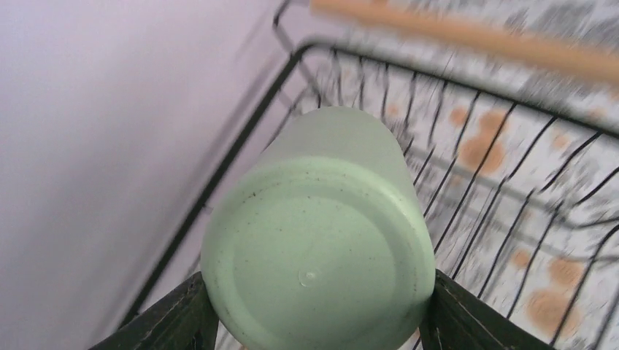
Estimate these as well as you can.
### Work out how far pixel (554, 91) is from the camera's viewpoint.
About 0.358 m

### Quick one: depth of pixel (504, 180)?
About 0.349 m

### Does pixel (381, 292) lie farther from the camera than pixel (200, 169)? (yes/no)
No

